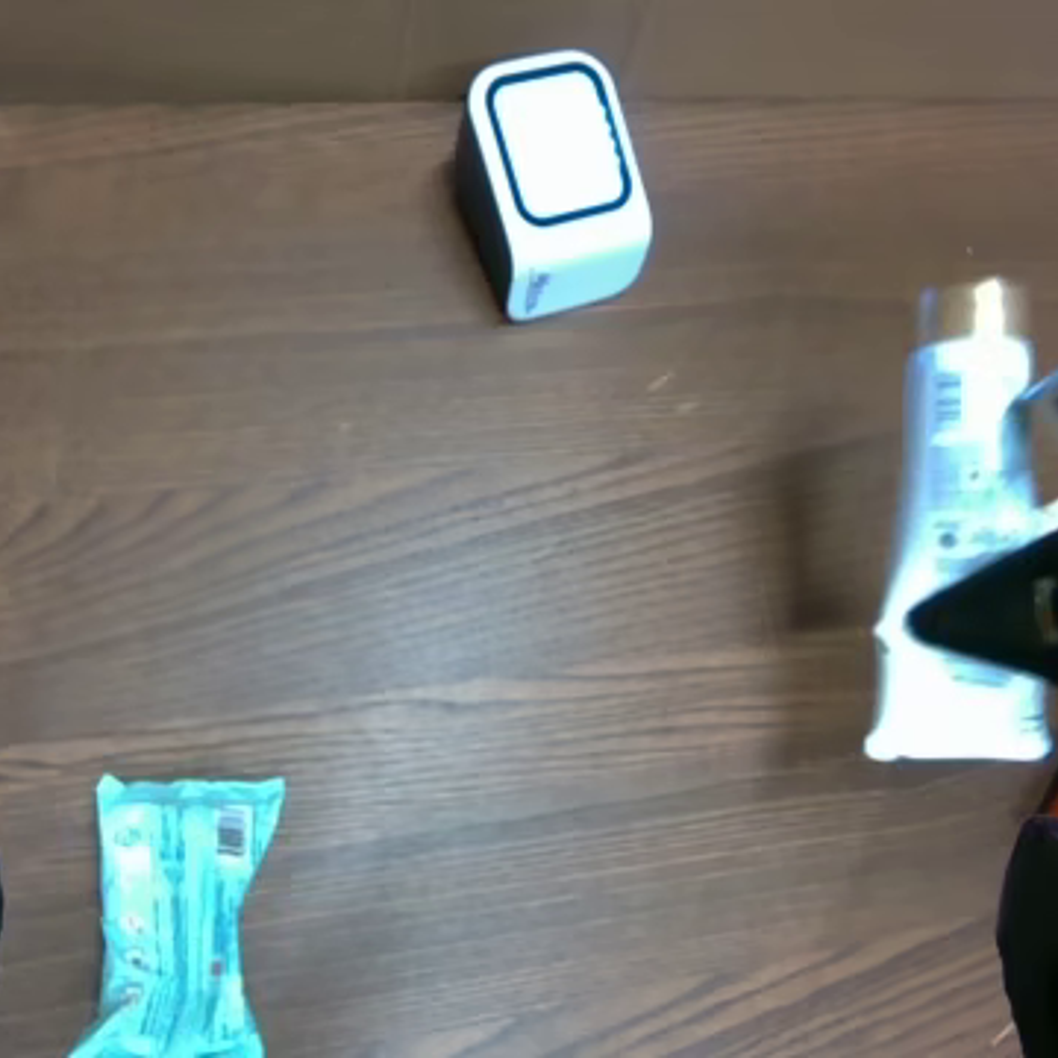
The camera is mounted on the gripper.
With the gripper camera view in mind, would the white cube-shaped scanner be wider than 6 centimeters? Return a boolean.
True
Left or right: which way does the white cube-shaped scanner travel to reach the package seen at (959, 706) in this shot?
Right.
